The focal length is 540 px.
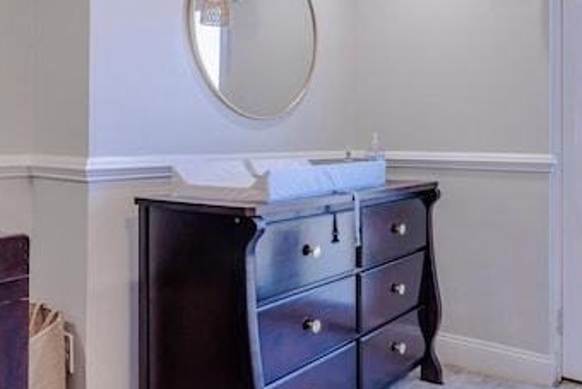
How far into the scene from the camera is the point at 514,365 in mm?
2476

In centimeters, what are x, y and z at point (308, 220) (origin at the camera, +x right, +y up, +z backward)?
(6, -8, -177)

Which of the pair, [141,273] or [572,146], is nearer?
[141,273]

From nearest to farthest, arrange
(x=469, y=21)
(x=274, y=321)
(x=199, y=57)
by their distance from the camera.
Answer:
(x=274, y=321), (x=199, y=57), (x=469, y=21)

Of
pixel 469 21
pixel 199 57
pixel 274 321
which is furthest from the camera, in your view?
pixel 469 21

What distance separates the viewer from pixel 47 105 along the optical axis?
1960mm

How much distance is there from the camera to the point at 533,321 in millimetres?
2413

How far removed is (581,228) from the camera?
230cm

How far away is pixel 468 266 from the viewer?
2585mm

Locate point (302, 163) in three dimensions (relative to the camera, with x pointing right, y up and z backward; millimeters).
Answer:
(55, 144, -2428)

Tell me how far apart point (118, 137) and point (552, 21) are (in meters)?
1.84

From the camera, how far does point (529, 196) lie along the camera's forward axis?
2355 millimetres

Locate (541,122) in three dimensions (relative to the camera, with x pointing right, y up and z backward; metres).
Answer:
(1.10, 0.32, -2.29)

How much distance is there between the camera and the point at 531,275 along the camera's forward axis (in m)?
2.40

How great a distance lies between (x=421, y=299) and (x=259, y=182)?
1.11m

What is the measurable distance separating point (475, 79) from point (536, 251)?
0.82 meters

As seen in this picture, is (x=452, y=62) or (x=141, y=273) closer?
(x=141, y=273)

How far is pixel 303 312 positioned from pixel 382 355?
1.81 feet

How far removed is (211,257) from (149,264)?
0.30m

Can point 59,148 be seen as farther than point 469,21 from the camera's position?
No

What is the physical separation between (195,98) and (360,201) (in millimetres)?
741

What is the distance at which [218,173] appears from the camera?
6.77ft

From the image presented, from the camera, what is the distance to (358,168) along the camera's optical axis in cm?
203
